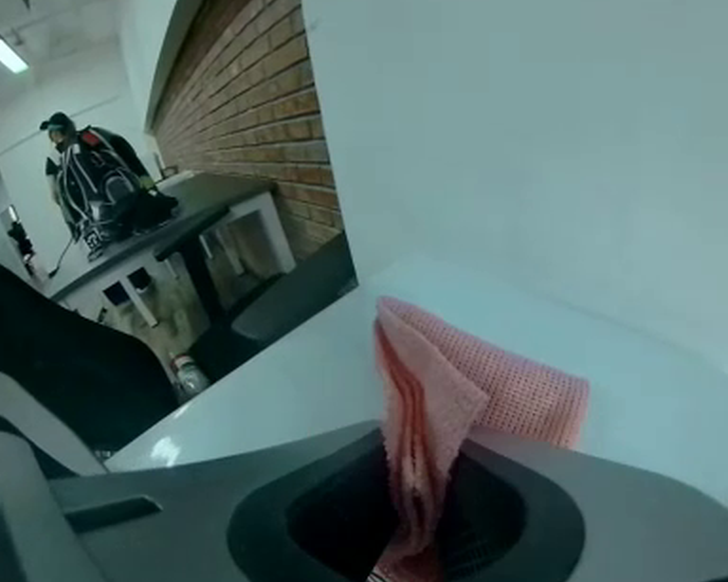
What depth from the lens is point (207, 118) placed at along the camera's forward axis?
1.223 metres

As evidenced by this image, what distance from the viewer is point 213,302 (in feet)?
2.838

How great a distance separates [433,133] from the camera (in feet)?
0.597

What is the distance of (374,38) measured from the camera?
0.175 meters

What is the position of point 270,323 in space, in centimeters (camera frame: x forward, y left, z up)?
(35.8, 11.7, -4.0)

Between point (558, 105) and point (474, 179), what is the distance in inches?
2.88

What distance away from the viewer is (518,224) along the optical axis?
0.541ft

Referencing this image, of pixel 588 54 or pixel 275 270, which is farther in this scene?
pixel 275 270

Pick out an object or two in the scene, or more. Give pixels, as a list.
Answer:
- cloth [476, 387]
- person [59, 127]
- sheet [656, 399]

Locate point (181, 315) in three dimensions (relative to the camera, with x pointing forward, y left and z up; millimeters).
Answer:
(1937, 1292, -179)

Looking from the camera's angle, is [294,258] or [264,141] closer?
[264,141]

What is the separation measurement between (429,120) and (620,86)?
0.409 ft

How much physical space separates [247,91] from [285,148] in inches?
10.50

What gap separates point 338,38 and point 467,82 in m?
0.140

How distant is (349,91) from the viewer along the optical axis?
0.738 feet

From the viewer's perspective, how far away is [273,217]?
1005mm

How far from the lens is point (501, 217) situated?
0.565 feet

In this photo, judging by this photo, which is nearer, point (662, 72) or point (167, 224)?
point (662, 72)
